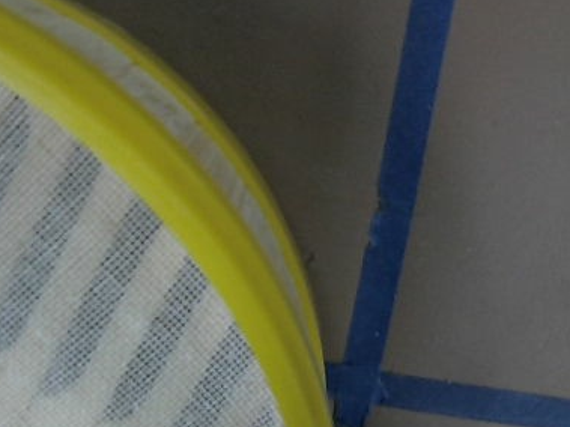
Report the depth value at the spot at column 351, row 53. 6.6in
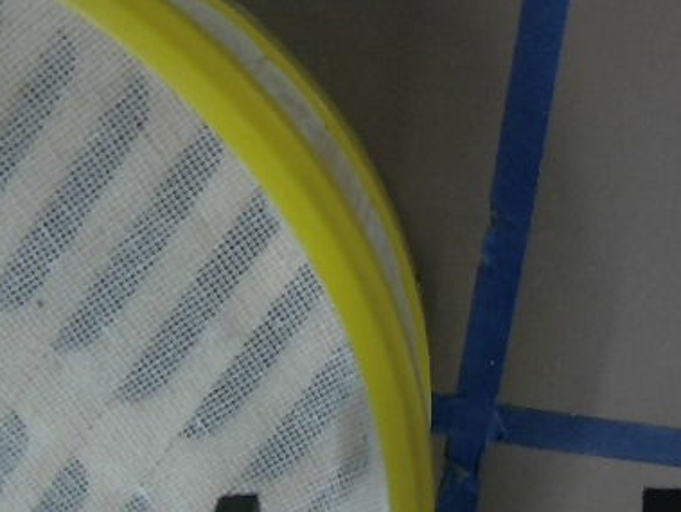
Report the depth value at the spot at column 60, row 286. 6.8in
